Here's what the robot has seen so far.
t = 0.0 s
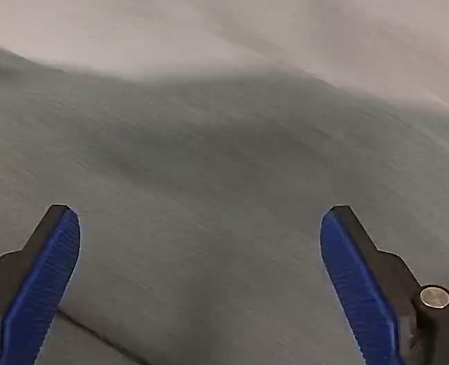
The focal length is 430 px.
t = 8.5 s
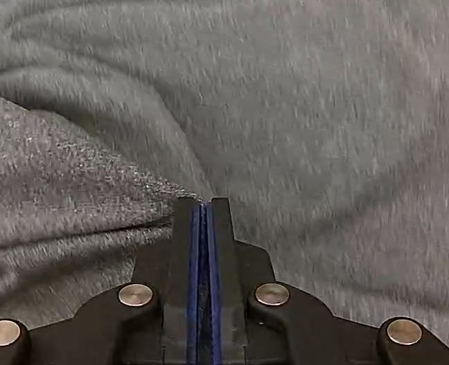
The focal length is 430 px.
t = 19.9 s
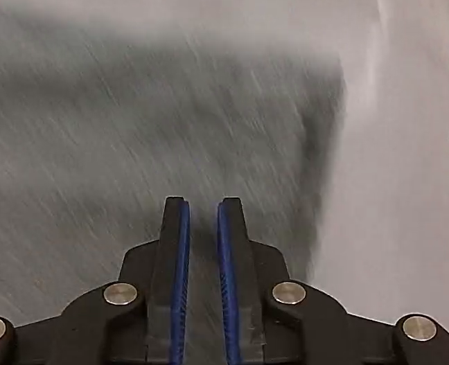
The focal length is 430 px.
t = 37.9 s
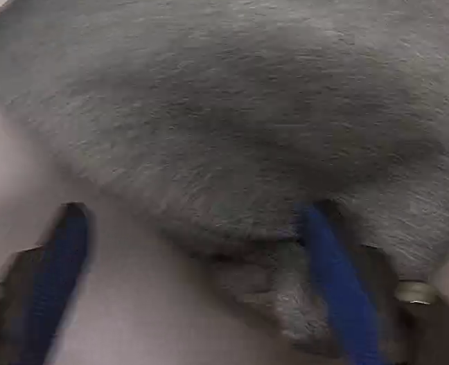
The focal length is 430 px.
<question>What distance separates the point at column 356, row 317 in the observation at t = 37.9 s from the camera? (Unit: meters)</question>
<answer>0.091 metres</answer>
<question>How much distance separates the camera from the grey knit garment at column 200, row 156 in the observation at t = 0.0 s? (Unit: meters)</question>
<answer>0.200 metres</answer>
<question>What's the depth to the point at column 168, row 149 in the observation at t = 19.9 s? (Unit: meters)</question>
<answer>0.159 metres</answer>
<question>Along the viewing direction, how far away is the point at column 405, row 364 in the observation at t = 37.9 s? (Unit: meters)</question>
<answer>0.076 metres</answer>
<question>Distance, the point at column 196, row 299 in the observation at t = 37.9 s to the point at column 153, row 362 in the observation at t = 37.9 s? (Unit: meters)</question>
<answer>0.035 metres</answer>
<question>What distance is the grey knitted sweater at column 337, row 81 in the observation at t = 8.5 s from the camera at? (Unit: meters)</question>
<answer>0.140 metres</answer>
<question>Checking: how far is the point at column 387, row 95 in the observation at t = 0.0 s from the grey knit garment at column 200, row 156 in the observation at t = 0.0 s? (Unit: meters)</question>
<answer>0.107 metres</answer>
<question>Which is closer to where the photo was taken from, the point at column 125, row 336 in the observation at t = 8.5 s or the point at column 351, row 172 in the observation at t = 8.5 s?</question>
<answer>the point at column 125, row 336 in the observation at t = 8.5 s</answer>
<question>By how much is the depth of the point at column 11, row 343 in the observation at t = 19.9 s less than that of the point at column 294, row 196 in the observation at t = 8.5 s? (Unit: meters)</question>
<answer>0.061 metres</answer>
